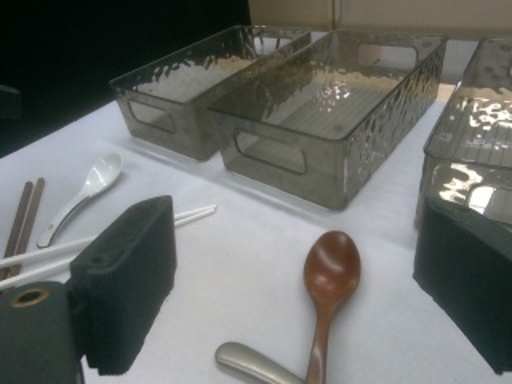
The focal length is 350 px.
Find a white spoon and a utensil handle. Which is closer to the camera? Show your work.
White spoon: pixel (104, 172), depth: about 40.6 cm
Utensil handle: pixel (234, 356), depth: about 22.1 cm
Comparison: 22.1 < 40.6
Closer to the camera: utensil handle
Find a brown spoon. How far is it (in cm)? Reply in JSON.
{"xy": [333, 260], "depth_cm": 25.4}
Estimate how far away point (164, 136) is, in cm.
43.3
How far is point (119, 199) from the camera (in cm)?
38.3
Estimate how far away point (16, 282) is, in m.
0.308
